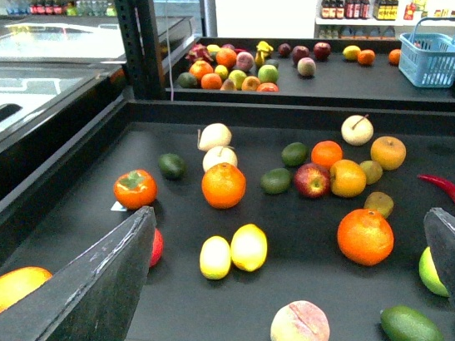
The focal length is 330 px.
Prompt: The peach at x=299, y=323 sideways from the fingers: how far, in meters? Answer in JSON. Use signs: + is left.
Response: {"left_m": -0.05}

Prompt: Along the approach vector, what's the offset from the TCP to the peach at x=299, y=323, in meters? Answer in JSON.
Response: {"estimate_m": 0.20}

